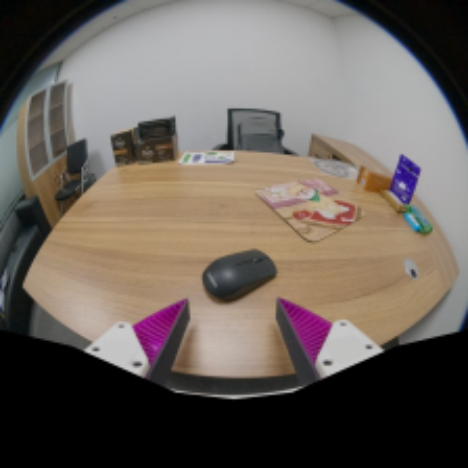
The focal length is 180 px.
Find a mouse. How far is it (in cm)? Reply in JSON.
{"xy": [230, 276], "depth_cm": 22.9}
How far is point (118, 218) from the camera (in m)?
0.363
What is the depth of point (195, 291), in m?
0.246
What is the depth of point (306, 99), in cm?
128.9
